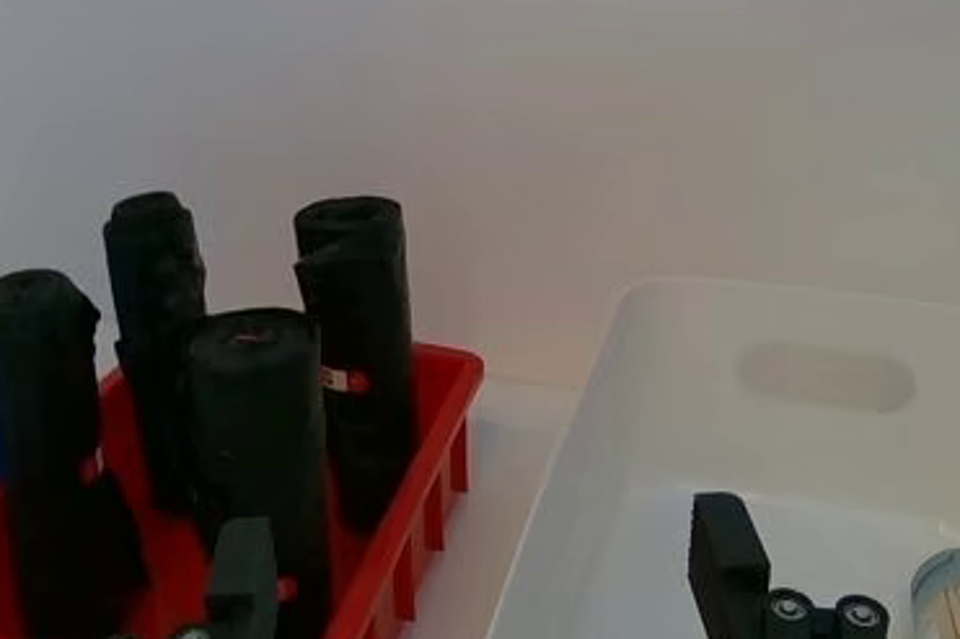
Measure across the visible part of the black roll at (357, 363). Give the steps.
Physical size ≈ 15.7 cm
Opposite edges: (346, 197), (368, 528)
Size in the image = √((368 − 346)² + (528 − 197)²) = 332 px
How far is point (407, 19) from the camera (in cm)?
56.2
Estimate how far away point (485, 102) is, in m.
0.567
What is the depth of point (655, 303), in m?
0.487
